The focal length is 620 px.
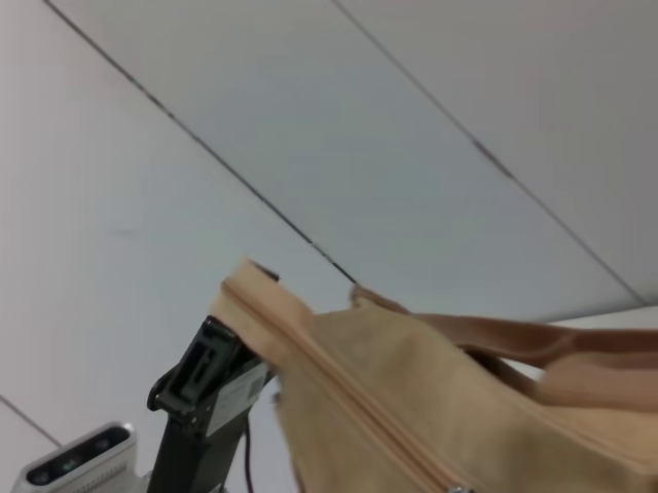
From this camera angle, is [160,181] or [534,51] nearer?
[534,51]

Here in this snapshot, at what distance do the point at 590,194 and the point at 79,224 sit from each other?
0.571 meters

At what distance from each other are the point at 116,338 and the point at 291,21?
42.5 centimetres

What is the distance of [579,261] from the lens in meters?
0.660

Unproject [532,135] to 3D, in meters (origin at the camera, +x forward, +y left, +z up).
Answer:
(0.598, -0.187, 0.108)

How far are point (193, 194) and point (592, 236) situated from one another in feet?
1.526

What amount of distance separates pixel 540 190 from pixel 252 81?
0.322 meters

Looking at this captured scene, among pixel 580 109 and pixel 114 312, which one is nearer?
pixel 580 109

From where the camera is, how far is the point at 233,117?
0.714 m

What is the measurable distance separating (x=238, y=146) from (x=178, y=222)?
129 mm

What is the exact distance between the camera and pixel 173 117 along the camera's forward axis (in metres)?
0.741

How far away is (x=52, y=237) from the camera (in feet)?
2.430

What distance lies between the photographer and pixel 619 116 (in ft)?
1.819

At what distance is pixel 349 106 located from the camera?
645 millimetres

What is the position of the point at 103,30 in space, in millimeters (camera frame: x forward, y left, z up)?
(703, 260, 244)

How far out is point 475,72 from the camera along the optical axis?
578mm

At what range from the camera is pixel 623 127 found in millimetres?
560

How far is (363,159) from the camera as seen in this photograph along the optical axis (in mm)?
677

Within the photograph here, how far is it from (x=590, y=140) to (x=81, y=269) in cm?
57.9

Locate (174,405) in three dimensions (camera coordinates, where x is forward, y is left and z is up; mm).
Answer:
(255, 66, -64)
